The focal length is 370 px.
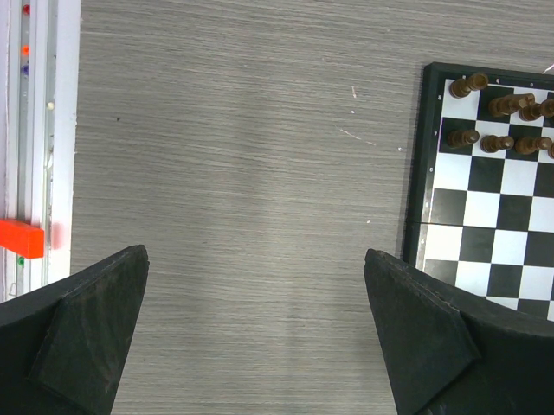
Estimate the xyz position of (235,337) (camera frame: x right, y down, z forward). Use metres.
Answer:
(-0.039, 0.123, 0.350)

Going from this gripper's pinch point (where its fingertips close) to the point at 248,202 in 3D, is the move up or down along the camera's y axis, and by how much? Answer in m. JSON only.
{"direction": "up", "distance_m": 0.023}

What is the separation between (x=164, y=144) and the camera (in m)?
0.33

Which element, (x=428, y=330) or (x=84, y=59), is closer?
(x=428, y=330)

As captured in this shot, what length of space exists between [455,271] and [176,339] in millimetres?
267

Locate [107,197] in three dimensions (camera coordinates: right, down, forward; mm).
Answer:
(-151, -9, 327)

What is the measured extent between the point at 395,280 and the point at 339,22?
0.29 m

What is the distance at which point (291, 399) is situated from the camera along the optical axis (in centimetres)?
36.1

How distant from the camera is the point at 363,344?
364 mm

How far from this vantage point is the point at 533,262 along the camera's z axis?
1.169 feet

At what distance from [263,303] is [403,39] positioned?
27.5 centimetres

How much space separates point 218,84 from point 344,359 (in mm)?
284

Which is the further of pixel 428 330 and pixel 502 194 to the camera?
pixel 502 194

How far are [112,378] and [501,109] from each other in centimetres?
34.9

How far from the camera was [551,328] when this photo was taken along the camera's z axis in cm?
7.3

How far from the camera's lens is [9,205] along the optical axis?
1.172 feet

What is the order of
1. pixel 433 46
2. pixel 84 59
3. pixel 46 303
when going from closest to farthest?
pixel 46 303 → pixel 84 59 → pixel 433 46

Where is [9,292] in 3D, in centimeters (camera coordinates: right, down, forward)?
(-26.1, 8.3, 35.1)

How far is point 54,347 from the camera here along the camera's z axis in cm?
8.1

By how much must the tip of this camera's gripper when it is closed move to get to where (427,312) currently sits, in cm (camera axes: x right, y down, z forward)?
(4.7, 0.8, -5.4)

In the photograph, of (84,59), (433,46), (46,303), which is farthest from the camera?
(433,46)

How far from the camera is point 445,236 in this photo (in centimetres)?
34.6

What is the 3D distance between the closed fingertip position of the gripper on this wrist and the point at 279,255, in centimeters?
20.1

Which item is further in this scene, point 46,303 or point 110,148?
point 110,148

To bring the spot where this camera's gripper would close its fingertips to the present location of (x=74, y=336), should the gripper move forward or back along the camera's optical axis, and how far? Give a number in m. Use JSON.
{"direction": "back", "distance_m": 0.059}

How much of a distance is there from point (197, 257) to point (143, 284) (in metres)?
0.20

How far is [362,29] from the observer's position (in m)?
0.34
